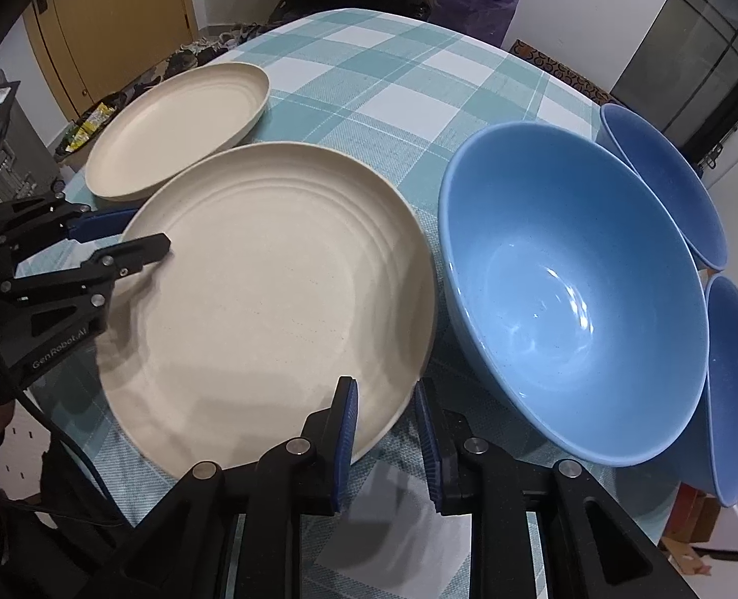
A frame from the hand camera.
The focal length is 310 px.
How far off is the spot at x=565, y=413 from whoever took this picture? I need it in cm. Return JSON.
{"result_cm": 12.6}
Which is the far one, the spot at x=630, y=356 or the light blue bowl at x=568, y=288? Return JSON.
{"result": "light blue bowl at x=568, y=288"}
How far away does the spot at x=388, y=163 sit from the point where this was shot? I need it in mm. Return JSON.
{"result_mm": 222}
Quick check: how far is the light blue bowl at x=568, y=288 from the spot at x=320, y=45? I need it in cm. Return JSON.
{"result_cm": 40.3}
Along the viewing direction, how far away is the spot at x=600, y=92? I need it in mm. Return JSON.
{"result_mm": 637}
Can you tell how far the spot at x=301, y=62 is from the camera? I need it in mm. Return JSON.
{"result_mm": 283}
